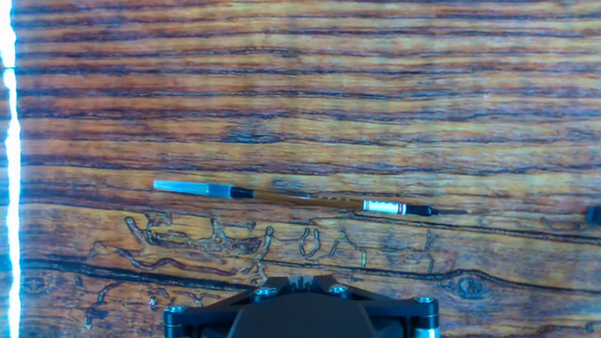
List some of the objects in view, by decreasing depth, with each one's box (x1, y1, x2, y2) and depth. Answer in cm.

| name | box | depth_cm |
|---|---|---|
| pen with blue cap | [154, 180, 439, 216] | 37.9 |
| black plastic object | [230, 187, 254, 199] | 37.7 |
| black plastic object | [406, 205, 439, 216] | 36.4 |

